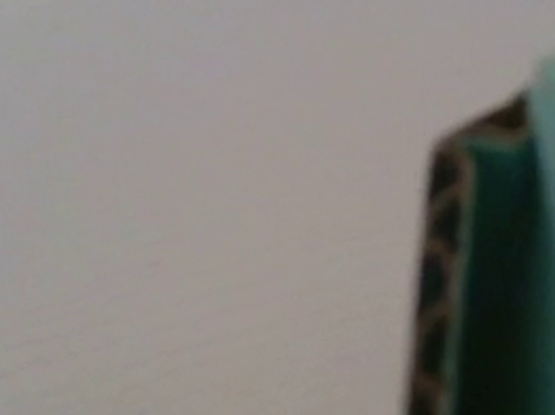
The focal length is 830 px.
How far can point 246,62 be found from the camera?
0.183 metres

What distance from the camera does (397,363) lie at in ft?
0.529

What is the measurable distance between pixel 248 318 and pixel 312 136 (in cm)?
4.1

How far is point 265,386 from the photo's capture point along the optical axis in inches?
6.24

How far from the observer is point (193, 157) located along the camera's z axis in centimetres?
17.4

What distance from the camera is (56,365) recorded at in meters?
0.158

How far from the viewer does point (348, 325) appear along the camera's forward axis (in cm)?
16.4

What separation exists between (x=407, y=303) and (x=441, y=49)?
2.34 inches

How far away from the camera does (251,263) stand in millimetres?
167

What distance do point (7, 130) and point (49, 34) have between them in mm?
22

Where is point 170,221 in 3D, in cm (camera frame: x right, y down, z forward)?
(-2.0, 0.3, 16.9)

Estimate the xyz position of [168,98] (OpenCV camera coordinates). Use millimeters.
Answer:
(-21, -22, 178)

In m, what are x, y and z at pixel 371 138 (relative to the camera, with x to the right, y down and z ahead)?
(0.020, -0.014, 0.178)

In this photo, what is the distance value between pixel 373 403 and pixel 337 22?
0.084 metres

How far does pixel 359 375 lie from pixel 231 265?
33 mm

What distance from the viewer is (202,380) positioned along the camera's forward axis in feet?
0.520

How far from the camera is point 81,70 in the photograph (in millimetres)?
179
